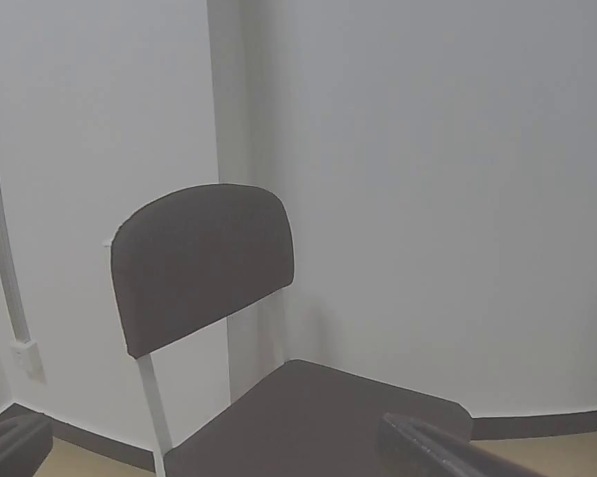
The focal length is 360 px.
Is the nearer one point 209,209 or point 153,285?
point 153,285

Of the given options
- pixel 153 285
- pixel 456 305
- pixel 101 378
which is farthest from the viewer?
pixel 456 305

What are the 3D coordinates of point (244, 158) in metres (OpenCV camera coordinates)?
(-0.120, -0.187, 0.816)

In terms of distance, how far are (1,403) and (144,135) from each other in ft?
3.353

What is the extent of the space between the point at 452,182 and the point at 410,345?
0.441 metres

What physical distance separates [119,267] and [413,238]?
0.724 metres

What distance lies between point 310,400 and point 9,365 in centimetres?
96.5

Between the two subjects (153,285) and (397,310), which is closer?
(153,285)

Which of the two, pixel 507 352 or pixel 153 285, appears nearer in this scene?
pixel 153 285

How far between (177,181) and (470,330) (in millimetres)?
842

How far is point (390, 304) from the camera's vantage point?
95.6 centimetres

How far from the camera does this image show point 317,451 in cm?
47.9

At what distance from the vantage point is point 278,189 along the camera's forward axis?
2.989 ft

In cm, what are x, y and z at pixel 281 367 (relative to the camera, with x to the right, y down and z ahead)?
(-2.7, 25.7, 69.7)

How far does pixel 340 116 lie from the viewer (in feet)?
2.808

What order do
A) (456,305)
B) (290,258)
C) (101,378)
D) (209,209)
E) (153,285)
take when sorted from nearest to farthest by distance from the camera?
(153,285) → (209,209) → (290,258) → (101,378) → (456,305)

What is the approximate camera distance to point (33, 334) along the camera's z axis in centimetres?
79.8

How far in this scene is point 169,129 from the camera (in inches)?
24.40

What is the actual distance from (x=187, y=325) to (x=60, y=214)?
481mm

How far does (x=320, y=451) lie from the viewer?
47.7cm

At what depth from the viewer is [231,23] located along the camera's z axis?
27.67 inches

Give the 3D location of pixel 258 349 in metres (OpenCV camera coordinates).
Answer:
(-0.104, 0.307, 0.963)

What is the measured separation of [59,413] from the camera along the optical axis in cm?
86.5
